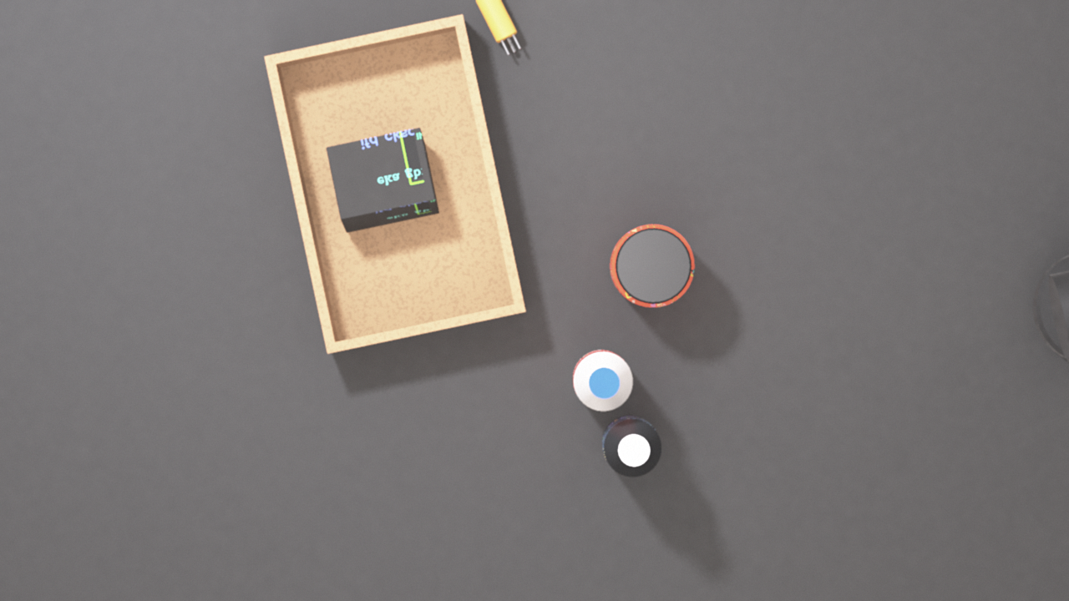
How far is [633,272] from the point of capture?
3977 mm

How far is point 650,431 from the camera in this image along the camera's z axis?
3.958 meters

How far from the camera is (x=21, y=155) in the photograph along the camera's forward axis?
4086 millimetres

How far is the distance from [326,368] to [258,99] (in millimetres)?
279

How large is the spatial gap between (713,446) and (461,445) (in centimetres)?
25.4

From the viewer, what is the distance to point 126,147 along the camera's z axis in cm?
408.6

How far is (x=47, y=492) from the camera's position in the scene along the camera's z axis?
4.088 meters

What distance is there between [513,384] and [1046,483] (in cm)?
54.5

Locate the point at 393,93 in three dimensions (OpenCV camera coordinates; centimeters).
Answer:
(-14.1, -20.8, 408.3)

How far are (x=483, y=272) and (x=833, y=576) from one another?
0.466m

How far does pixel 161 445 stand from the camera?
4.088m

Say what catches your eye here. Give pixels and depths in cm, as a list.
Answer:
- box [382,180]: 400.8 cm
- jar [652,265]: 397.7 cm

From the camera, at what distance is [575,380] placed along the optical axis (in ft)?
13.014

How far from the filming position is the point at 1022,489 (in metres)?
4.088

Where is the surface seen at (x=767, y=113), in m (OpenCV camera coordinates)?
(0.234, -0.188, 4.086)
